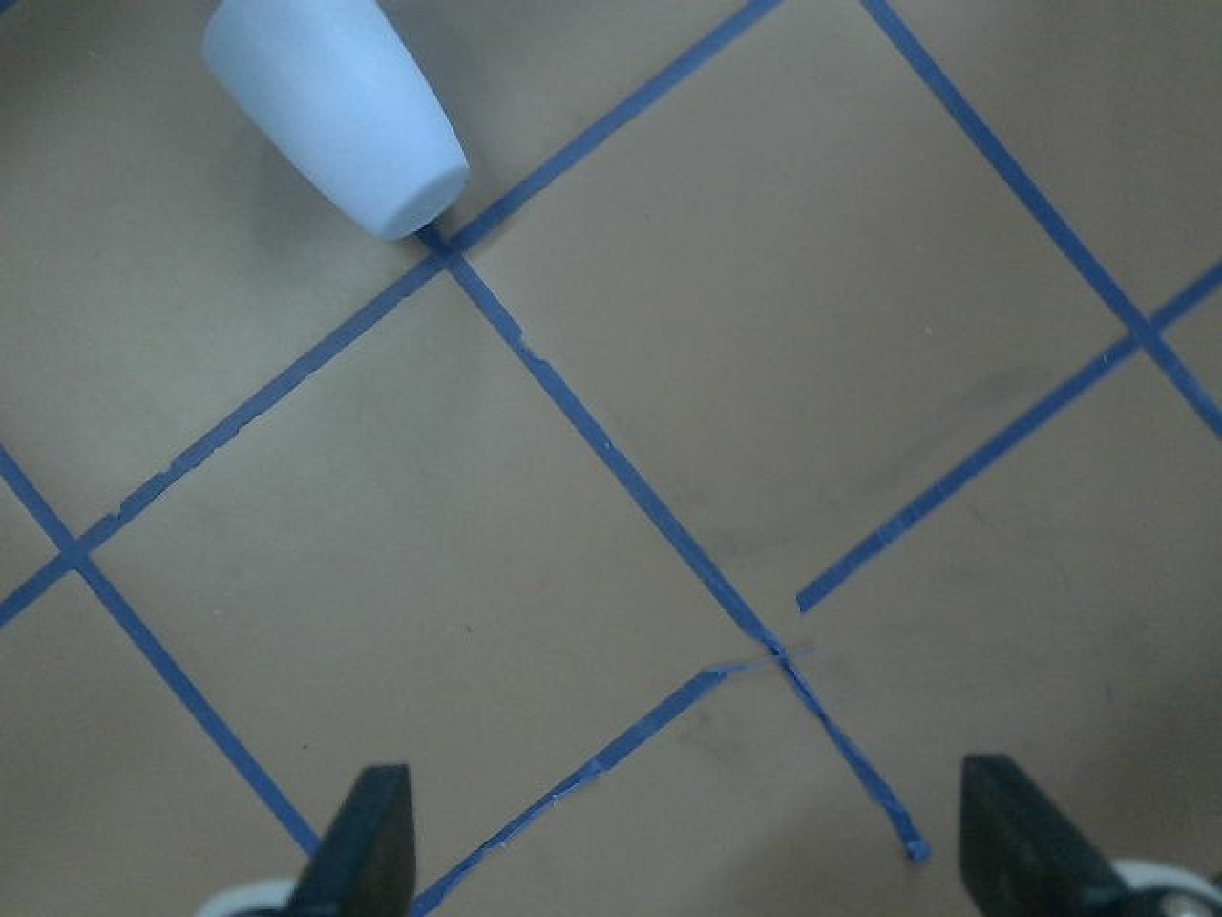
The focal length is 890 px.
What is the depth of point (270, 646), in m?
0.440
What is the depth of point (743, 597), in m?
0.434
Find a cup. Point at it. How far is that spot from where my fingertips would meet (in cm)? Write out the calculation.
Where the fingertips would meet: at (681, 780), depth: about 16.0 cm
Cup: at (319, 71), depth: about 36.6 cm
Ahead = object depth - fingertip depth = 36.6 - 16.0 = 20.6 cm
Right of the fingertips: about -13.4 cm
Down from the fingertips: about -21.9 cm
Straight-line distance = sqrt(ahead^2 + right^2 + down^2) = sqrt(20.6^2 + (-13.4)^2 + (-21.9)^2) = 32.9 cm
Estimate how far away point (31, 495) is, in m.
0.442
